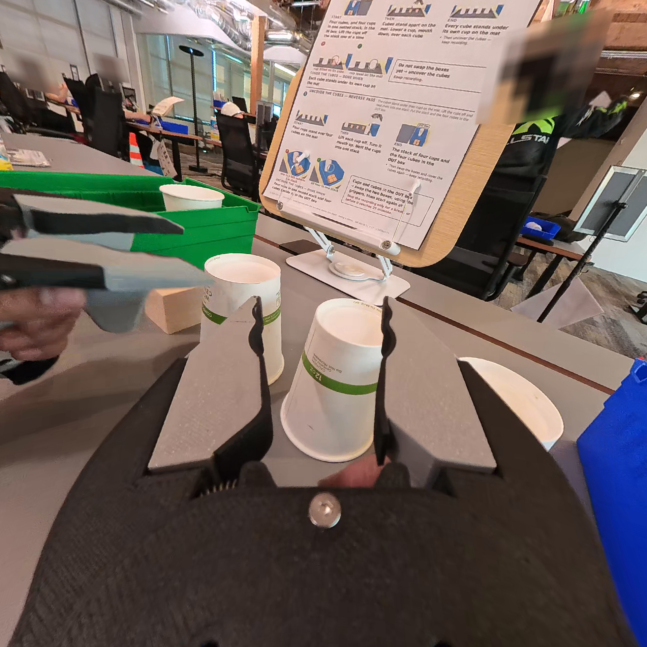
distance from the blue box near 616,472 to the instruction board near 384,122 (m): 0.455
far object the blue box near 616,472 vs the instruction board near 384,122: instruction board
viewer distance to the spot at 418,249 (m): 0.362
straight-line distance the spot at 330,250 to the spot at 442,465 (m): 0.557
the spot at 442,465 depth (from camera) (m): 0.062
